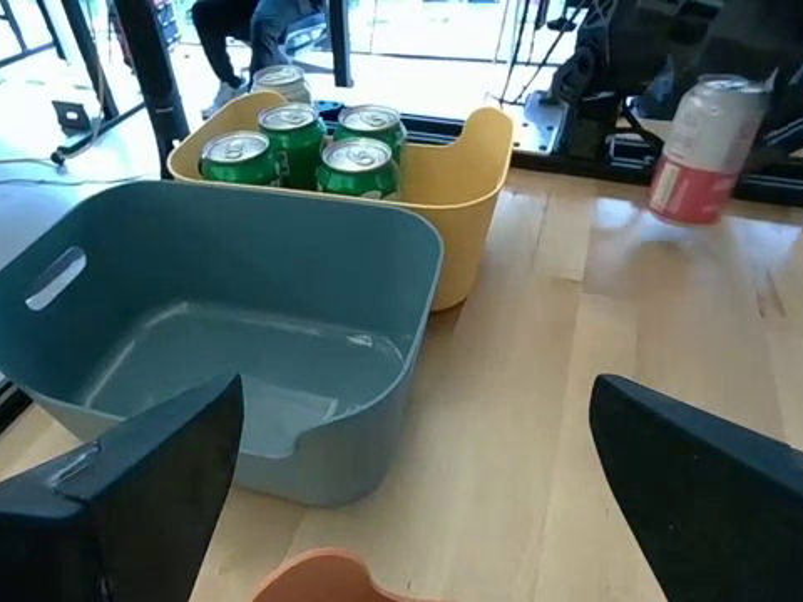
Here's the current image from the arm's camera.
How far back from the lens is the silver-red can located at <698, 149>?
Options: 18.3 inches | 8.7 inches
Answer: 18.3 inches
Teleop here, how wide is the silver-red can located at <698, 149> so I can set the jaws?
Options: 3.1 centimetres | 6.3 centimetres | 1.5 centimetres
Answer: 6.3 centimetres
